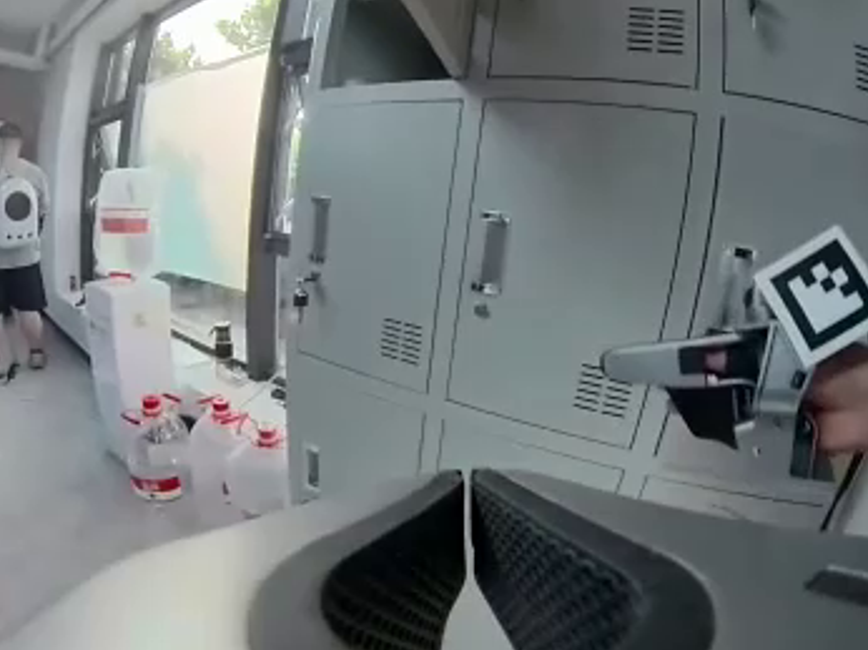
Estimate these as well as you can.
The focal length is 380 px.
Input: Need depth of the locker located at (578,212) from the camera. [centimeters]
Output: 44.0
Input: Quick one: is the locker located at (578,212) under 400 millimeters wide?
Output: Yes
